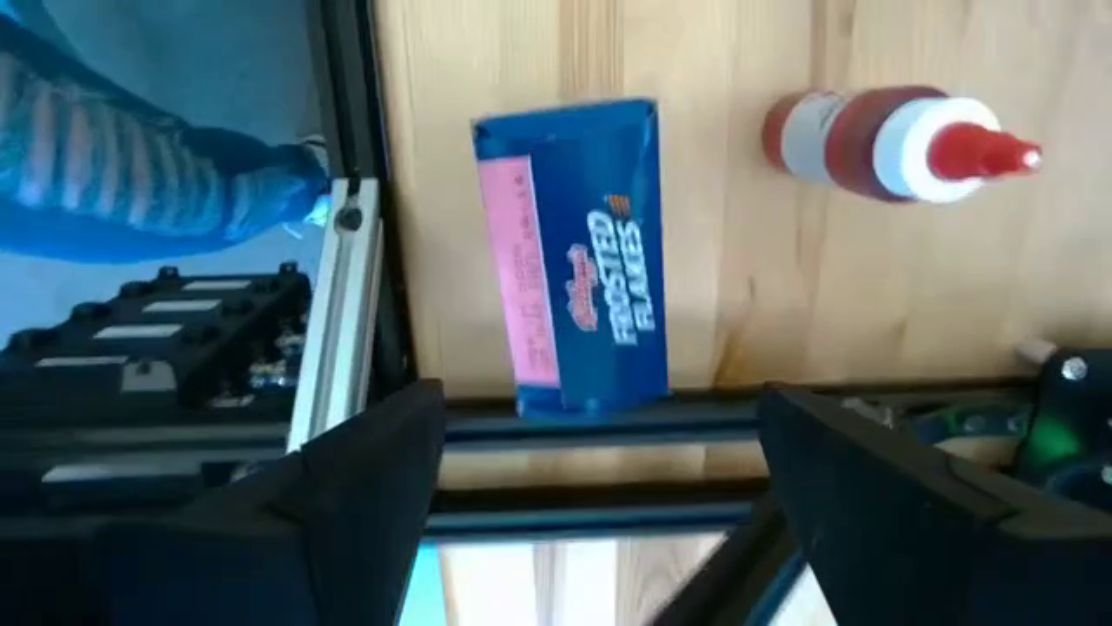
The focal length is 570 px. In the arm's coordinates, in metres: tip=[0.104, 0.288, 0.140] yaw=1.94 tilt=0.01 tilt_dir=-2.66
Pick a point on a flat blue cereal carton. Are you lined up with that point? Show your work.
Flat blue cereal carton: at (582, 259)
Where the gripper would land: (598, 351)
Error right in the picture: about -0.004 m
Error up in the picture: about 0.022 m
Picture right, in the arm's axes = (cos(yaw), sin(yaw)) = (cos(1.94), sin(1.94)) = (-0.361, 0.933)
Picture up, in the arm's axes = (-sin(yaw), cos(yaw)) = (-0.933, -0.361)
Move = error right * picture right + error up * picture up = -0.004 * (-0.361, 0.933) + 0.022 * (-0.933, -0.361) = (-0.019, -0.012) m
Target = tip + move = (0.104, 0.288) + (-0.019, -0.012) = (0.085, 0.276) m
Distance to move = sqrt((-0.019)^2 + (-0.012)^2) = 0.022 m
Lined up (within 0.02 m)? 0.022 >= 0.02, so no
